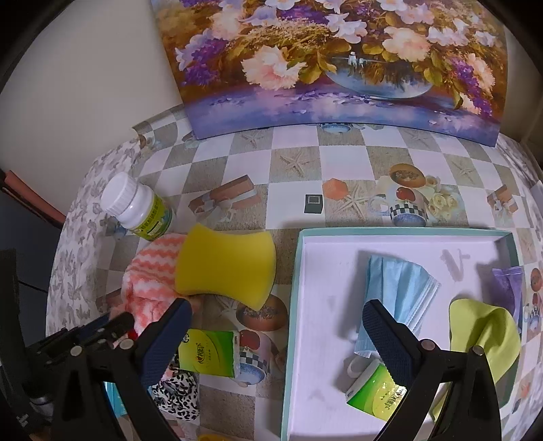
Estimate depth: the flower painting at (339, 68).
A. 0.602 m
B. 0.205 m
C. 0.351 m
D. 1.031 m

B. 0.205 m

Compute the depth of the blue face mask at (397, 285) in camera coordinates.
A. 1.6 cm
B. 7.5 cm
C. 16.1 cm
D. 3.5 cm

C. 16.1 cm

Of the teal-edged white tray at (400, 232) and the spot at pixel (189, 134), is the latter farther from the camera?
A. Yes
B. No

A. Yes

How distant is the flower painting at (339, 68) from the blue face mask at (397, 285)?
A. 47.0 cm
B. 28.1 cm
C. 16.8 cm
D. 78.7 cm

B. 28.1 cm

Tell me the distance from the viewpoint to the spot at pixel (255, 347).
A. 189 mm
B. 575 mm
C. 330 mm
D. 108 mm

A. 189 mm

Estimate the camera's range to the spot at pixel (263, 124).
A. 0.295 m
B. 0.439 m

A. 0.295 m

